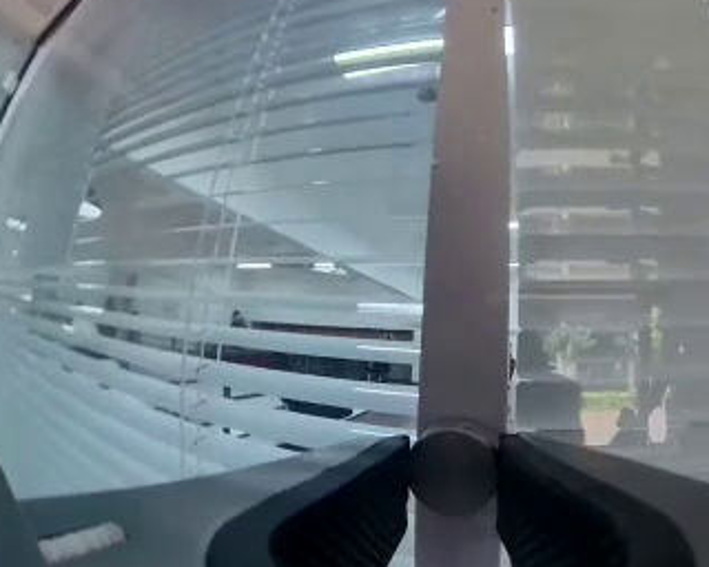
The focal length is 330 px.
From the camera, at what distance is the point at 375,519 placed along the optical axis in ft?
0.278

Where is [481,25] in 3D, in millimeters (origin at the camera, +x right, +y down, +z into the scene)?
(49, -115, 119)

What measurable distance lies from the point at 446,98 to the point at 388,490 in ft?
0.461

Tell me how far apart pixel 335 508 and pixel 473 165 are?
11.3 cm

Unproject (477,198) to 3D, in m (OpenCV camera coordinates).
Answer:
(0.042, -0.030, 0.110)

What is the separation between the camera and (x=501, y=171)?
10.8 centimetres

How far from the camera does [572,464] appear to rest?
6.0 centimetres

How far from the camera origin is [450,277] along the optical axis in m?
0.110

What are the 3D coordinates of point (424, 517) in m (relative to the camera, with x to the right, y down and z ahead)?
(0.019, 0.080, 0.100)

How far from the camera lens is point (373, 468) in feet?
0.273

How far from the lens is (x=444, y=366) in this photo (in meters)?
0.107

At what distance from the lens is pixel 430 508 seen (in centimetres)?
9.7

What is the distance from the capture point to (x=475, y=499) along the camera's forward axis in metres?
0.092

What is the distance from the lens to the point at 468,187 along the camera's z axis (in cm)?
11.2

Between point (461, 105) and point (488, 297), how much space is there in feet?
0.251

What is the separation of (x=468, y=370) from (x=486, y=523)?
0.054 m

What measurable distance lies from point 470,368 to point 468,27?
14.4cm

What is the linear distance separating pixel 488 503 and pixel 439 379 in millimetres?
45
